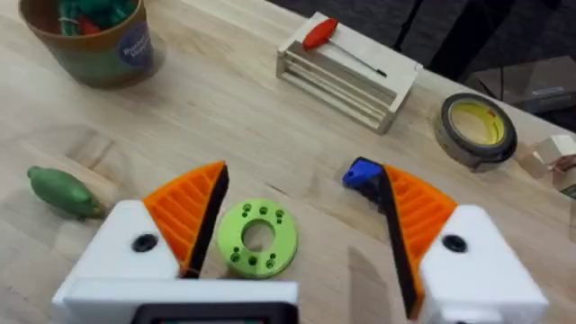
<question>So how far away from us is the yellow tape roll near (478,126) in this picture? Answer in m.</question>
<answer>0.498 meters</answer>
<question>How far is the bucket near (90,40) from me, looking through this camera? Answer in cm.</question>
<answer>38.0 centimeters</answer>
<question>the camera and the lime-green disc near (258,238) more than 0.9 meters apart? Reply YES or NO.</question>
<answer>NO</answer>
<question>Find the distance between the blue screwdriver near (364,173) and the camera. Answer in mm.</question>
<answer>399 millimeters</answer>
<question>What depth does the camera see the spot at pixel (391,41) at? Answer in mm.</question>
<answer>1896 millimeters</answer>
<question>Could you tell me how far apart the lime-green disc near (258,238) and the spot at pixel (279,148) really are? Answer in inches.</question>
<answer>4.9 inches</answer>
